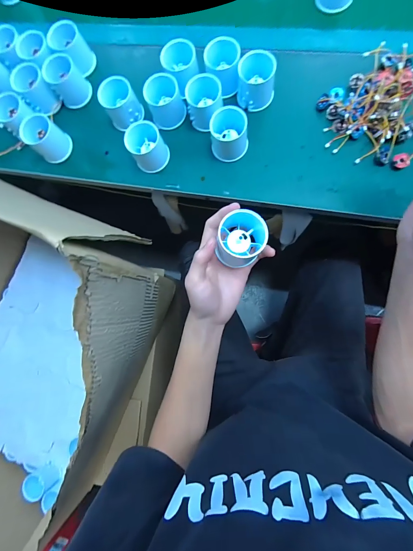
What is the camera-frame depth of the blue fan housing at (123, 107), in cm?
40.7
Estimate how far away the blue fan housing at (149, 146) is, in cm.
39.7
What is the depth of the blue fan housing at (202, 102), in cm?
38.8
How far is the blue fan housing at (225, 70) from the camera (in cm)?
38.3
